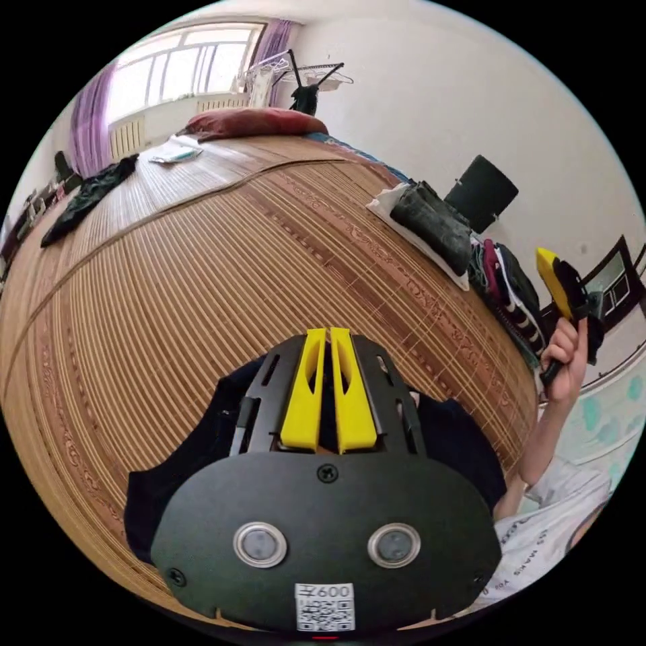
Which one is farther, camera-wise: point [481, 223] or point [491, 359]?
Point [481, 223].
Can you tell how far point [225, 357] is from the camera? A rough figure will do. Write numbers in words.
Twenty-seven centimetres.
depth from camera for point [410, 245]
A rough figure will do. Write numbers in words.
Fifty-one centimetres.
